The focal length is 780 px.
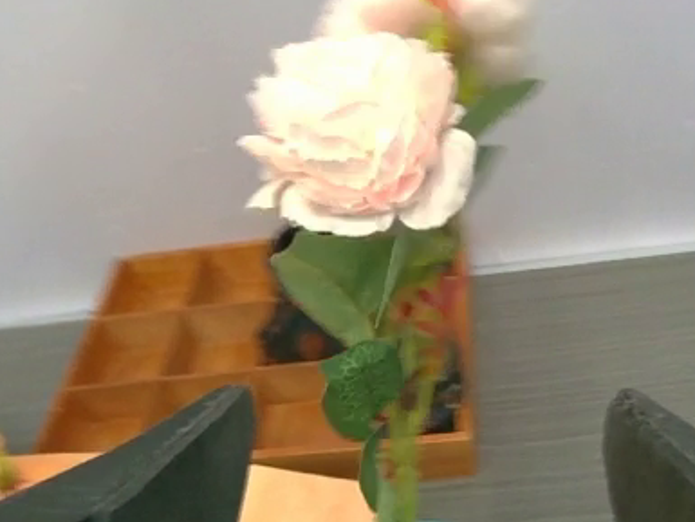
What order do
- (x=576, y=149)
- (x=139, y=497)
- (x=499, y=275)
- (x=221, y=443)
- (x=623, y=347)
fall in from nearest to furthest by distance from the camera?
(x=139, y=497) < (x=221, y=443) < (x=623, y=347) < (x=576, y=149) < (x=499, y=275)

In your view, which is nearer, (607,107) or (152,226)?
(607,107)

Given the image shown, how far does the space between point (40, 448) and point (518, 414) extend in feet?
1.253

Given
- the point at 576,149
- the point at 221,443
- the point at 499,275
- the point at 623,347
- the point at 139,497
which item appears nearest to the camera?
the point at 139,497

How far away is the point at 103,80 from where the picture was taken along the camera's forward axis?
26.98 inches

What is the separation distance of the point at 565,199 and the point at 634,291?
10.6 cm

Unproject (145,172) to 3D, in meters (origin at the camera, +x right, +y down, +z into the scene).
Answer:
(-0.180, -0.079, 0.738)

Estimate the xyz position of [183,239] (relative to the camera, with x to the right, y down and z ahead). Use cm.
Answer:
(-15.6, -2.0, 78.5)

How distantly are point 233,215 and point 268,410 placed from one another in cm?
21.0

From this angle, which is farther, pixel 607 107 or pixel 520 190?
pixel 520 190

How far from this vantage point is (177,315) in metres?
0.725

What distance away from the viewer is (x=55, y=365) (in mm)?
777

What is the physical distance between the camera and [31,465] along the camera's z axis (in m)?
0.617

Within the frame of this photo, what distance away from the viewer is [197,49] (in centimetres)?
66.0

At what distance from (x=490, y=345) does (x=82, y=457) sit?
33.9cm

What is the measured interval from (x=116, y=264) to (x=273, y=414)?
0.863 feet

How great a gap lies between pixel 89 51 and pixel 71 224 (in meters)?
0.184

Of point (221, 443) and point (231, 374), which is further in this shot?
point (231, 374)

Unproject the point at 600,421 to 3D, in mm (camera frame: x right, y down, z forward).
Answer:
(196, 124, 580)

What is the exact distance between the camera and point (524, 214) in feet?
2.383

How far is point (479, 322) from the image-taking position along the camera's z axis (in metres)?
0.694

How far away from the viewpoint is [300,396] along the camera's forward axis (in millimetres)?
638

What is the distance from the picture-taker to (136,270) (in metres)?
0.802
